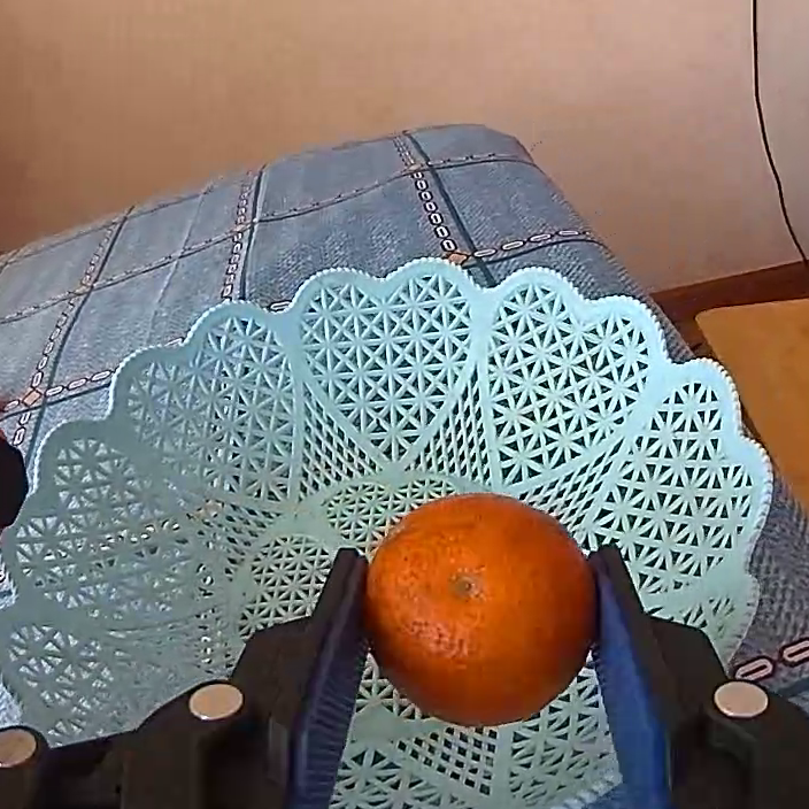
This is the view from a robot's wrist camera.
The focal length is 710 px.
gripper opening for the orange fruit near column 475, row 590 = 1.4 in
